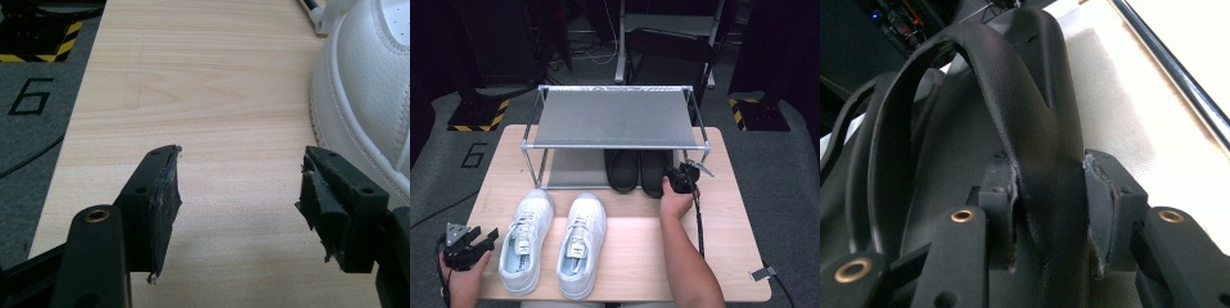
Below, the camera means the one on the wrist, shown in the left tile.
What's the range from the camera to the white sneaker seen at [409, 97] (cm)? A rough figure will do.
10 centimeters
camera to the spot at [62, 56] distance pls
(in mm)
1211 millimeters
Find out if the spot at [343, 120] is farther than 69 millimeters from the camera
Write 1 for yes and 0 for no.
1
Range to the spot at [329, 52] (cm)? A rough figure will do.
16 centimeters
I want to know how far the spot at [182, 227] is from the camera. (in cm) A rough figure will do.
12 centimeters
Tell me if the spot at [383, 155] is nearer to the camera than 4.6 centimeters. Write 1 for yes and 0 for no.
0
